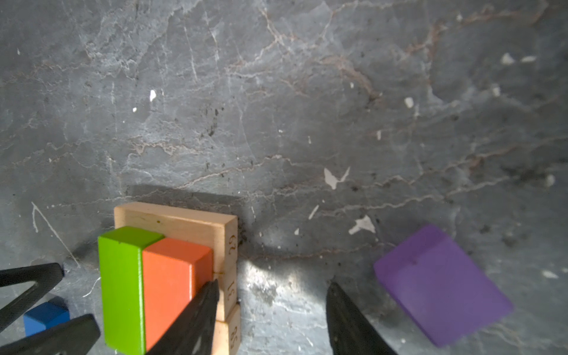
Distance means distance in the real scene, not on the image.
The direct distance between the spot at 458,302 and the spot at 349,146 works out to 7 centimeters.
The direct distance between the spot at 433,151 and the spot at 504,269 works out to 5 centimeters.
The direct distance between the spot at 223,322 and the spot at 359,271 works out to 7 centimeters.
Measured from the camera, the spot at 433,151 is 8 centimeters away.
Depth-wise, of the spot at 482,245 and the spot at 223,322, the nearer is the spot at 482,245.
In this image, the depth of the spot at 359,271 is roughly 9 centimeters.
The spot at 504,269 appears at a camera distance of 8 centimeters.
